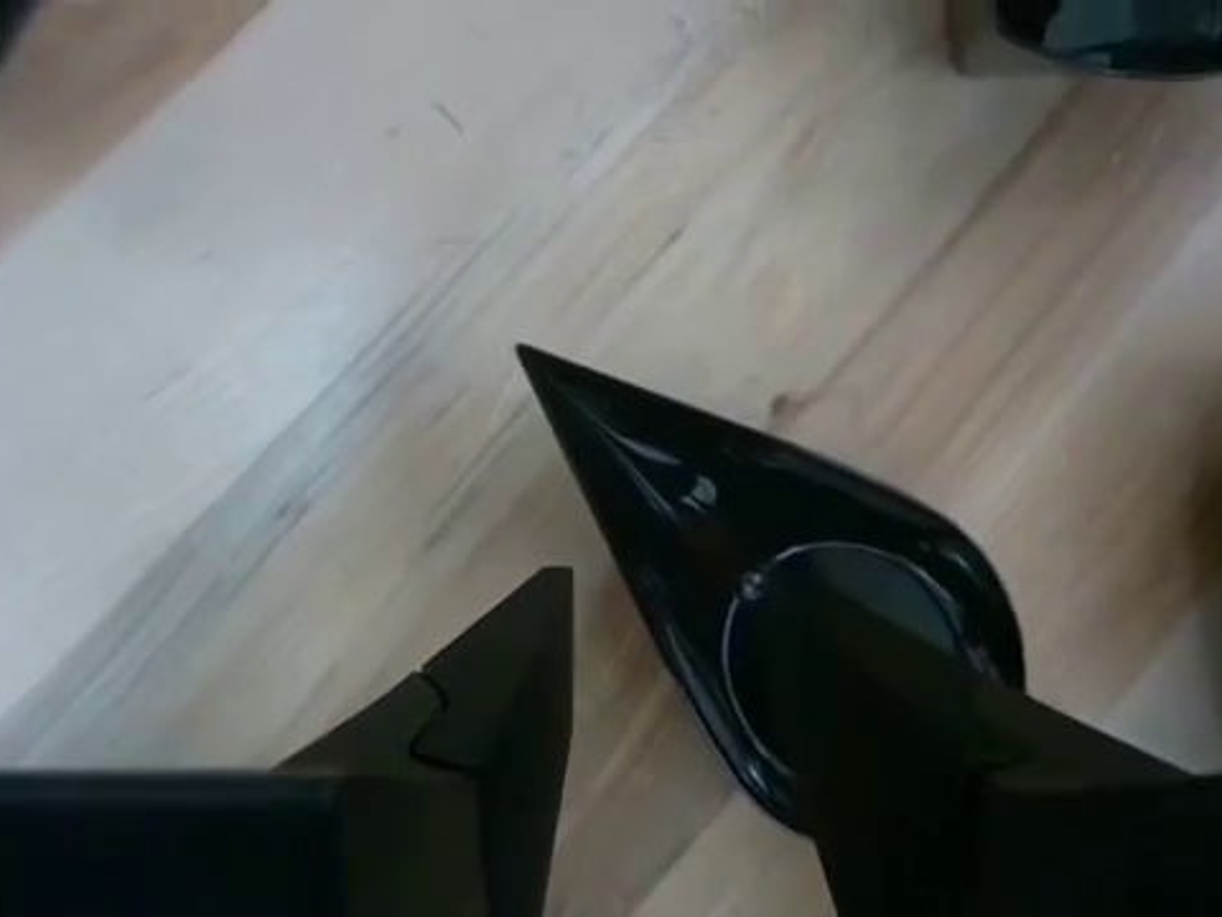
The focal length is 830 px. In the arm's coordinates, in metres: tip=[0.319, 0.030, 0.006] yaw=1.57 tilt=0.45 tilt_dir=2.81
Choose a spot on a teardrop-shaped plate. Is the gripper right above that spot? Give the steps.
Teardrop-shaped plate: at (772, 587)
Where the gripper would land: (674, 610)
Error right in the image: about 0.010 m
Error up in the image: about 0.004 m
Image right, in the arm's axes = (cos(yaw), sin(yaw)) = (cos(1.57), sin(1.57)) = (0.001, 1.000)
Image up, in the arm's axes = (-sin(yaw), cos(yaw)) = (-1.000, 0.001)
Move = error right * image right + error up * image up = 0.010 * (0.001, 1.000) + 0.004 * (-1.000, 0.001) = (-0.004, 0.010) m
Target = tip + move = (0.319, 0.030) + (-0.004, 0.010) = (0.315, 0.040) m
Length of the move = sqrt((-0.004)^2 + 0.010^2) = 0.011 m
Lined up (within 0.02 m)? 0.011 < 0.02, so yes
